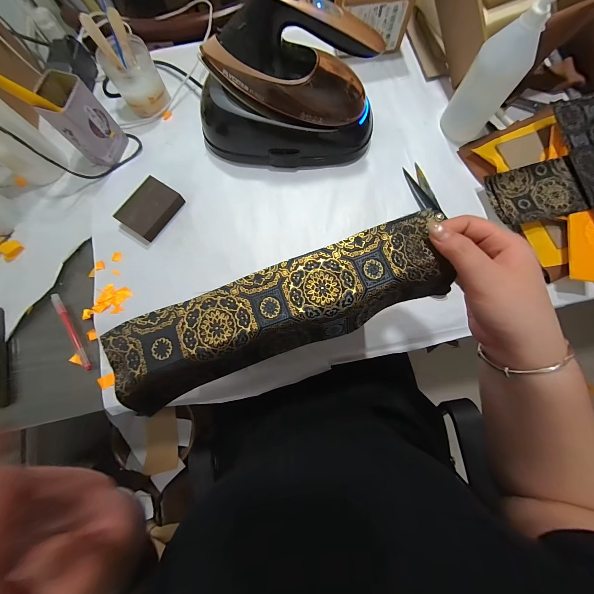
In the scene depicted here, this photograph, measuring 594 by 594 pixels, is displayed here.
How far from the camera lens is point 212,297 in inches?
8.73

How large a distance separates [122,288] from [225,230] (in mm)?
198

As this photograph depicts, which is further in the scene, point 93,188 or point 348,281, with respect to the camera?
point 93,188

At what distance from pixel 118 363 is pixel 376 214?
1.383ft

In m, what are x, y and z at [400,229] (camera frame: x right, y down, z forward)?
(0.093, -0.060, 0.232)

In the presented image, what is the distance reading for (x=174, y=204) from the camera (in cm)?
45.4

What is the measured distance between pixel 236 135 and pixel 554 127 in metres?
0.545

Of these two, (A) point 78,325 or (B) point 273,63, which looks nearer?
(B) point 273,63

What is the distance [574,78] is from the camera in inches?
19.21

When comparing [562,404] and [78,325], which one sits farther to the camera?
[78,325]

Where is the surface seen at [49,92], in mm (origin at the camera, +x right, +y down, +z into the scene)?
(-393, -325, 409)

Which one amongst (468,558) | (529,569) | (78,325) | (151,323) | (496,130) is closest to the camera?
(151,323)

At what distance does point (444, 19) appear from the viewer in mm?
476

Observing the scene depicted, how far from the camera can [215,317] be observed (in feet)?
0.707

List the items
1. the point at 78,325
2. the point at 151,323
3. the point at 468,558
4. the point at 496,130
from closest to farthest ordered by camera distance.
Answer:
the point at 151,323, the point at 468,558, the point at 78,325, the point at 496,130

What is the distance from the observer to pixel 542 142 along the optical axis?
1.480 feet

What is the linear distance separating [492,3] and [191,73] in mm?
543

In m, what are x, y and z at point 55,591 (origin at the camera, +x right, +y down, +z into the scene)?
(-0.100, 0.122, 0.106)

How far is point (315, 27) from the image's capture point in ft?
1.076

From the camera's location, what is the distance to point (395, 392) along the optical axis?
1.413 ft

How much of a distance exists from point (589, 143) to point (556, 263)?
0.686 feet

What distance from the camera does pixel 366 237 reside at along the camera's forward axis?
0.229 m

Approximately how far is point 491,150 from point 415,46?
0.285 m
